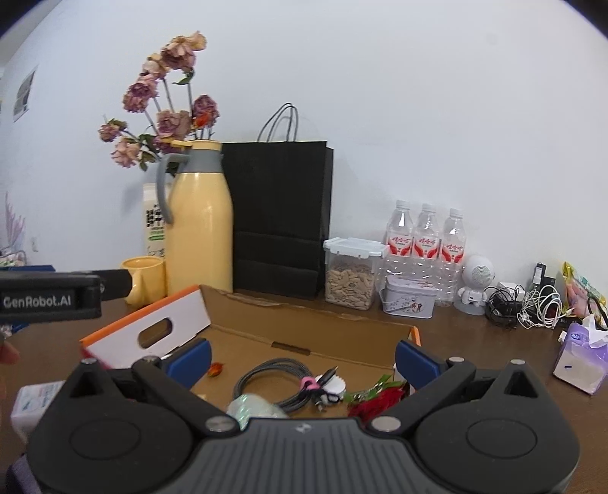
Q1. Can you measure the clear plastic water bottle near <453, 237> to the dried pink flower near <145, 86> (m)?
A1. 0.745 m

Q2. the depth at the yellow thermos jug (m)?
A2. 0.475 m

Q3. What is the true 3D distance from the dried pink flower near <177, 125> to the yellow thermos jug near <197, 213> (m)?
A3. 0.212 m

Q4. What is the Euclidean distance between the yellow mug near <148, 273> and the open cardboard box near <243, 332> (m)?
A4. 0.231 m

